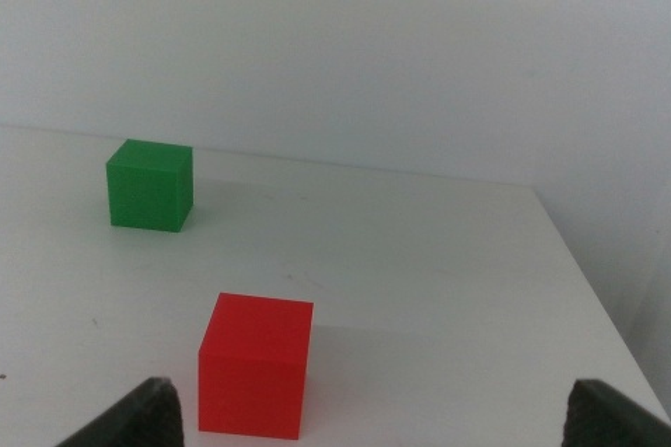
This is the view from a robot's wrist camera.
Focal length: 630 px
Prompt: The green cube @ 150,182: how far in front of the fingers, along the direction the hand points? Answer in cm. Reply in plain English.
Response: 36.0 cm forward.

Prompt: How far must you still advance to be level with the red cube @ 257,366? Answer in cm. Reply in plain English.
Response: About 16.1 cm along the axis.

Prompt: Relative to the hand, does the red cube @ 257,366 fall on the left or right? Reply in plain English.
Response: Left, no doubt.

Prompt: sideways offset the green cube @ 150,182 vs gripper
Answer in cm. Reply in plain English.
Response: I'd say 15.2 cm to the left.

